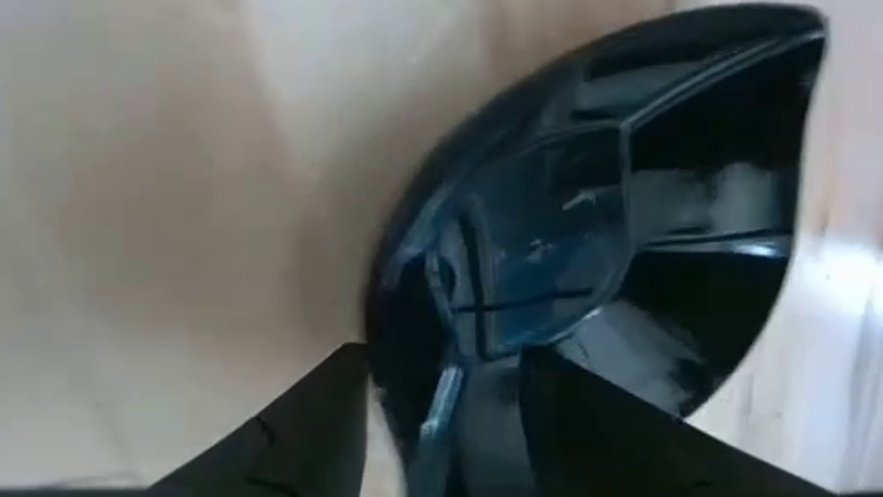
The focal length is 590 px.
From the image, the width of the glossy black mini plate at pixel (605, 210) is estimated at 9.5 centimetres.
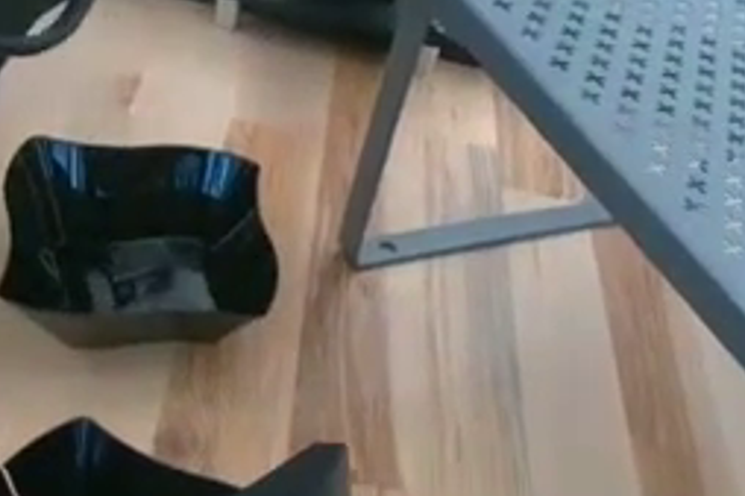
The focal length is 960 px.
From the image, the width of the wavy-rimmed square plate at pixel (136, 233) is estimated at 8.9 centimetres.
